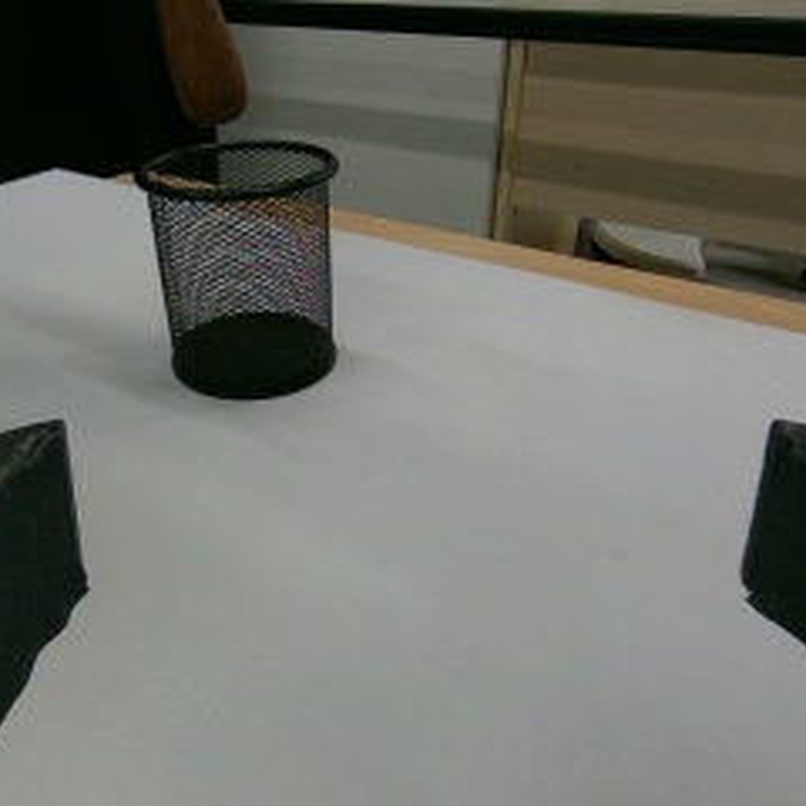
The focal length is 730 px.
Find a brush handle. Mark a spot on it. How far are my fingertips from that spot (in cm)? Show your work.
Where the fingertips would meet: at (402, 445), depth ~ 11.2 cm
Brush handle: at (206, 65), depth ~ 28.9 cm
Ahead = object depth - fingertip depth = 28.9 - 11.2 = 17.7 cm
Right of the fingertips ~ -6.4 cm
Down from the fingertips ~ -14.0 cm
Straight-line distance = sqrt(ahead**2 + right**2 + down**2) = sqrt(17.7**2 + (-6.4)**2 + (-14.0)**2) = 23.5 cm
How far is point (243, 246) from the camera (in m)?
0.303
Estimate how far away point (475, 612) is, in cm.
23.1
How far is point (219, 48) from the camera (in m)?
0.289
